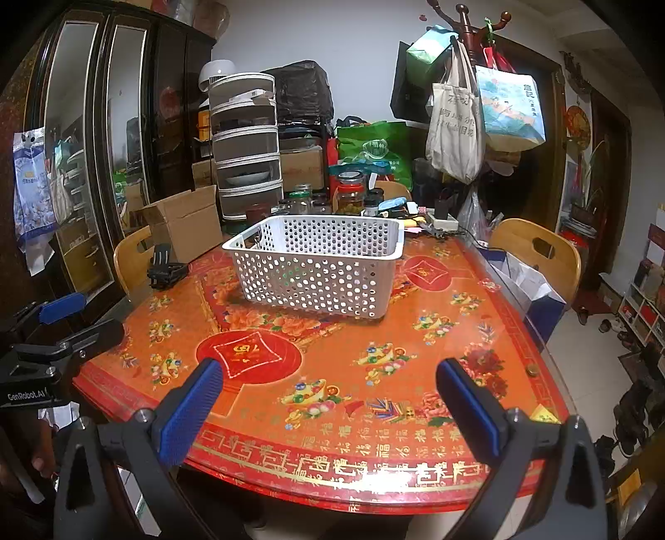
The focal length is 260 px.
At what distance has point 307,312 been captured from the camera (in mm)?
454

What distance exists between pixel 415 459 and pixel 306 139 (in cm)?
123.5

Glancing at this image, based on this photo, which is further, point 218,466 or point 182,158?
point 182,158

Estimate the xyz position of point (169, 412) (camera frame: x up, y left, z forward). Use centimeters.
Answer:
(-4.4, 5.6, 6.8)

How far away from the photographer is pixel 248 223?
0.762 meters

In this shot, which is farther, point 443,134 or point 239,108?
point 443,134

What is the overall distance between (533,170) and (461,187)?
0.431 meters

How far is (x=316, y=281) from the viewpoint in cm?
39.0

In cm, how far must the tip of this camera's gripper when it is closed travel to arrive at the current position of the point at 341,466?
17.5

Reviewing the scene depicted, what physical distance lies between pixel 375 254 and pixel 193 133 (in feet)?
4.346

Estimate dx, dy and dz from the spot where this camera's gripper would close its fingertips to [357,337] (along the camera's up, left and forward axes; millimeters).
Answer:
(-44, -42, 263)

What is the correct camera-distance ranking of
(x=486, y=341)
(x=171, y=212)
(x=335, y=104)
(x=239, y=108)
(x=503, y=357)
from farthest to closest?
(x=335, y=104)
(x=239, y=108)
(x=171, y=212)
(x=486, y=341)
(x=503, y=357)

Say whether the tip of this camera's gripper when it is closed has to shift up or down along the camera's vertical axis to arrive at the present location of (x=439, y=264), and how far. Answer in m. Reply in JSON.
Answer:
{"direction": "up", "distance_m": 0.089}

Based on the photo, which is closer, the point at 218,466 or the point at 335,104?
the point at 218,466

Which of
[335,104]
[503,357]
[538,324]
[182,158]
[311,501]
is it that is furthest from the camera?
[335,104]

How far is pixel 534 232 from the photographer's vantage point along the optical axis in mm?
615

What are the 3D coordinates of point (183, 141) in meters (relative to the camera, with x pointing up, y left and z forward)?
(0.820, 0.830, 1.104)

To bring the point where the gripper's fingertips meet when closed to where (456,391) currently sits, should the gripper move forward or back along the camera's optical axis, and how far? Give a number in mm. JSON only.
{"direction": "back", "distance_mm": 43}

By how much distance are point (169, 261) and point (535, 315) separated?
997 mm

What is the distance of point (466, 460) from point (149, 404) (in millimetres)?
413

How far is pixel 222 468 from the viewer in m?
0.208

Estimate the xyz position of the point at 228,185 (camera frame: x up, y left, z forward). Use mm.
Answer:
(352, 354, 802)

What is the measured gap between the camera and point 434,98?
73.3 cm

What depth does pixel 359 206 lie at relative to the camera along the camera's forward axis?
2.642 ft

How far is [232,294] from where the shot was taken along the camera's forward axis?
1.708 ft

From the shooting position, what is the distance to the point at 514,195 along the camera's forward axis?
889mm

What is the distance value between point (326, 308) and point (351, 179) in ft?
1.779
